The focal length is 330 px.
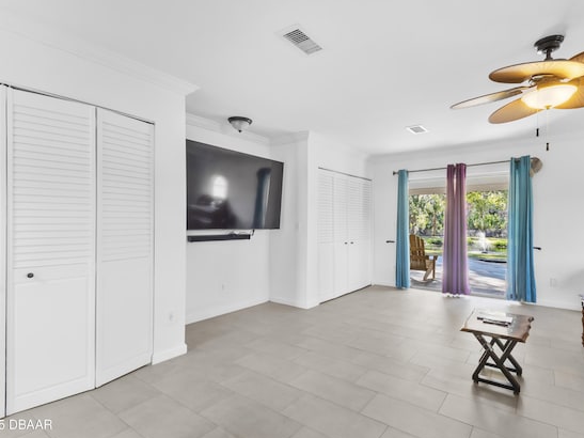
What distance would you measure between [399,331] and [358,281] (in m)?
2.34

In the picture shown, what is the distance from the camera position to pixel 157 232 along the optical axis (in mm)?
3030

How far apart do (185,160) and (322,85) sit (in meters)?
1.55

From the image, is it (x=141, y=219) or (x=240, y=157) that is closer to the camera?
(x=141, y=219)

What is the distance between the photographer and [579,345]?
3.31 meters

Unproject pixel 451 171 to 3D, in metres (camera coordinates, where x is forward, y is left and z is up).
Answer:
(5.62, -2.83, 0.84)

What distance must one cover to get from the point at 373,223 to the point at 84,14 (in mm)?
5575

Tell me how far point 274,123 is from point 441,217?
370cm

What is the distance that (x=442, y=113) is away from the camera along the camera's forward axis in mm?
3820

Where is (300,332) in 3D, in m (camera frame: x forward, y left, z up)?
(3.81, -0.11, -1.33)

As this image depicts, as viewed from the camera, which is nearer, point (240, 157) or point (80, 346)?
point (80, 346)

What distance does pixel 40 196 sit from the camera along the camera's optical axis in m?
2.36

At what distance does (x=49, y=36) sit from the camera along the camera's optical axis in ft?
7.64

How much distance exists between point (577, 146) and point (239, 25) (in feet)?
17.1

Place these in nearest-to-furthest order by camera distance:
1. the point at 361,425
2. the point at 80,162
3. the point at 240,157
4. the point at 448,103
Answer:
the point at 361,425, the point at 80,162, the point at 448,103, the point at 240,157

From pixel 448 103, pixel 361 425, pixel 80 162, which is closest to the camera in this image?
pixel 361 425

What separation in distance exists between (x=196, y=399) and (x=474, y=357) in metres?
2.55

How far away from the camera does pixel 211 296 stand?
4423 millimetres

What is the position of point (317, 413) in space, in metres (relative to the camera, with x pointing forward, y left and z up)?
(2.23, -0.18, -1.33)

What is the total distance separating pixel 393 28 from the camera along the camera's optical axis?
2.16 m

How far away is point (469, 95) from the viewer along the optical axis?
127 inches

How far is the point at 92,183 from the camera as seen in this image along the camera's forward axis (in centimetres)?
259

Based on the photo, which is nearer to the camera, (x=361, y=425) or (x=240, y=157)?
(x=361, y=425)
